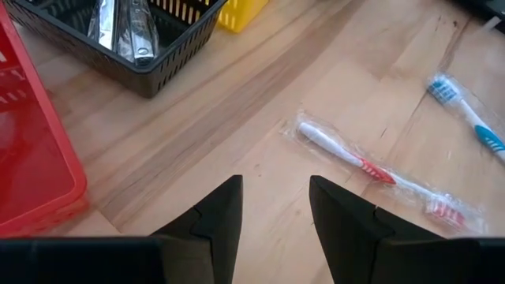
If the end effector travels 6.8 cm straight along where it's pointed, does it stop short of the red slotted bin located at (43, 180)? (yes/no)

No

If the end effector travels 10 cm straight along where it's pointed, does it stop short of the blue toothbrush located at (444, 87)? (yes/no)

Yes

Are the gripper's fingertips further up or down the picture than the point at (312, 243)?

Up

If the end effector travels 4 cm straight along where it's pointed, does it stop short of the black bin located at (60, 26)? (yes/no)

Yes

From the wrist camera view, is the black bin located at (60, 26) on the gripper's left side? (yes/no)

Yes

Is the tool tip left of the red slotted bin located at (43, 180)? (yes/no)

No

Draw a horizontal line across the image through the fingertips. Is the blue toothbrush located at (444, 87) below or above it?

Above

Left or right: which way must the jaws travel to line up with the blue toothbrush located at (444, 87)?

right

